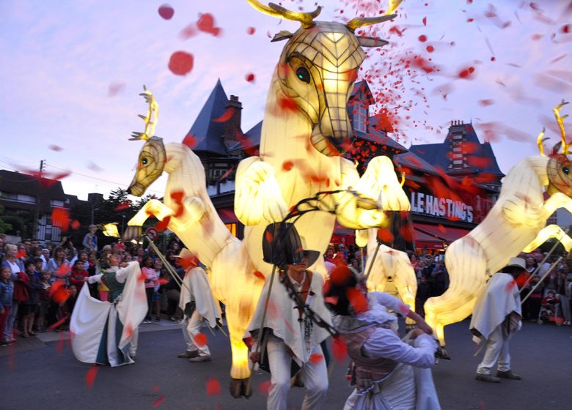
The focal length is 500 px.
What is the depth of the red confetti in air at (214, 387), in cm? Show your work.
Endpoints: (213, 377), (213, 395)
Physical size ~ 21.2 cm
Size in pixels = 395 - 377 = 18 px
Distance from the camera = focal length * physical size / size in pixels = 500 * 21.2 / 18 = 588.9 cm
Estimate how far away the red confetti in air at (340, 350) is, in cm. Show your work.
Endpoints: (336, 336), (342, 361)
Physical size ~ 17.8 cm
Size in pixels = sqrt((342 - 336)**2 + (361 - 336)**2) = 26 px
Distance from the camera = focal length * physical size / size in pixels = 500 * 17.8 / 26 = 342.3 cm
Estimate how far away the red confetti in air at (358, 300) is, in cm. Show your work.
Endpoints: (353, 287), (363, 312)
Physical size ~ 14.9 cm
Size in pixels = sqrt((363 - 353)**2 + (312 - 287)**2) = 27 px
Distance from the camera = focal length * physical size / size in pixels = 500 * 14.9 / 27 = 275.9 cm
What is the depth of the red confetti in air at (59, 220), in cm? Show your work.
Endpoints: (61, 207), (61, 230)
Physical size ~ 26.0 cm
Size in pixels = 230 - 207 = 23 px
Distance from the camera = focal length * physical size / size in pixels = 500 * 26.0 / 23 = 565.2 cm
